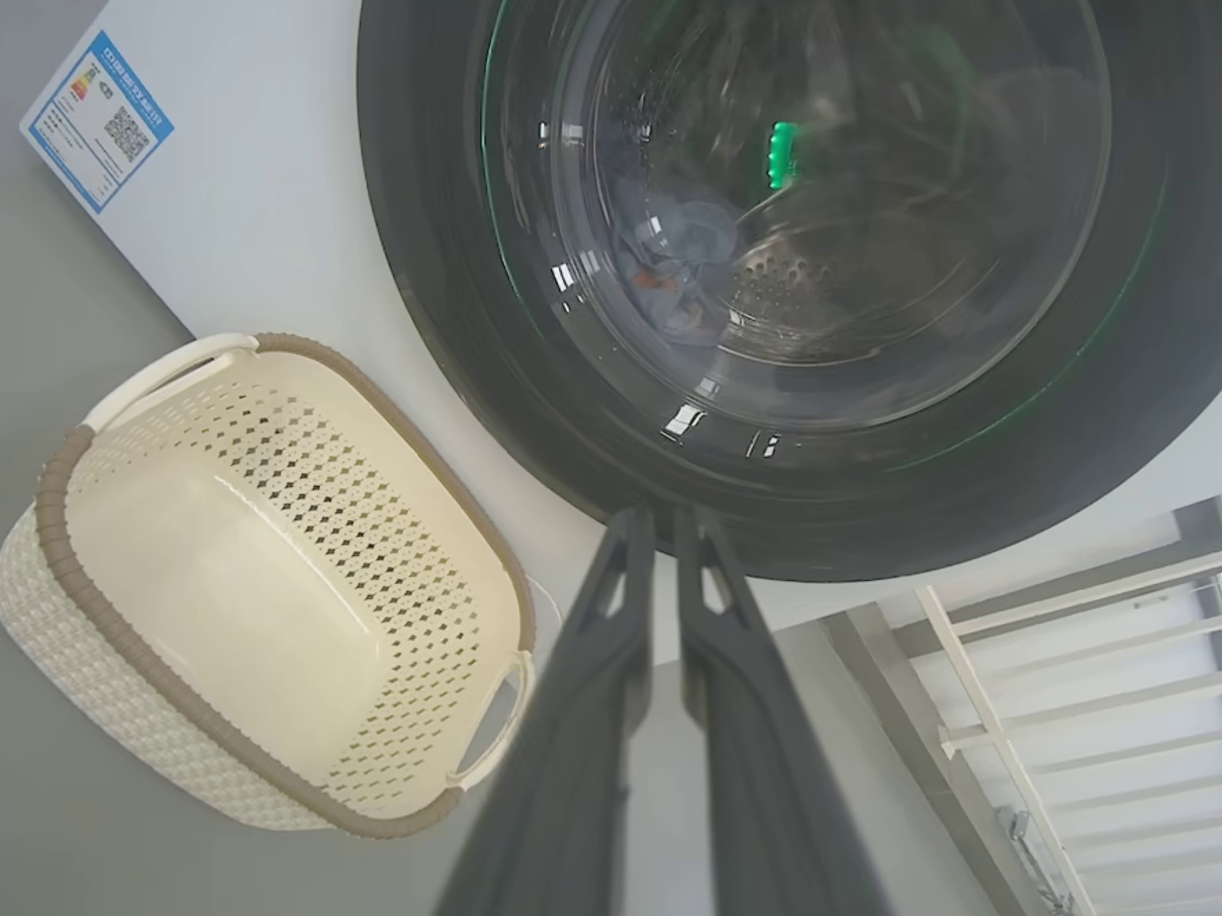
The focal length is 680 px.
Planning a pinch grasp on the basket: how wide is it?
288 millimeters

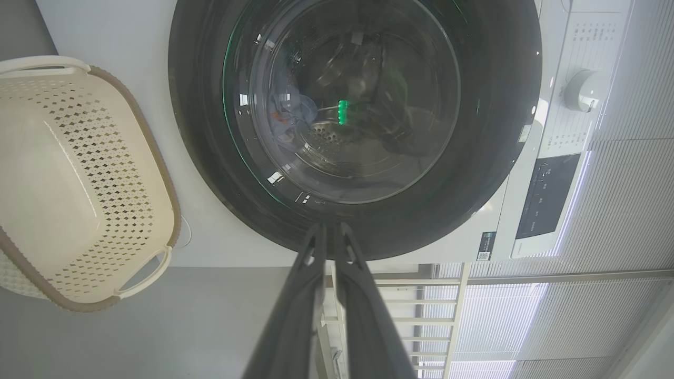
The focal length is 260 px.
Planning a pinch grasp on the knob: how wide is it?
60 millimeters

